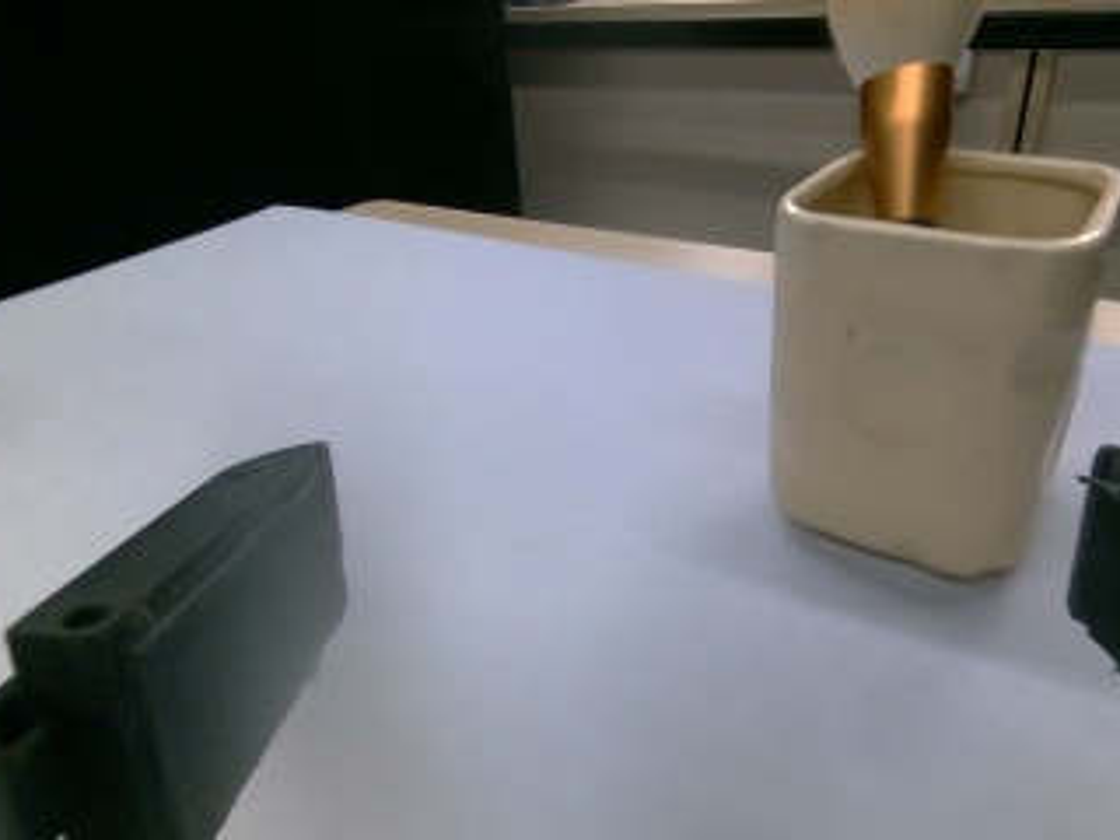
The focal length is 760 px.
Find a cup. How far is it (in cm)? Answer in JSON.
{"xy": [932, 316], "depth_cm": 19.0}
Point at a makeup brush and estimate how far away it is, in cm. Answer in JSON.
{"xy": [901, 40], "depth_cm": 22.1}
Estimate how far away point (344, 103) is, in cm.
135.6
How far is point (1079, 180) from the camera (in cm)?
22.2
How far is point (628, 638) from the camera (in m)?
0.223
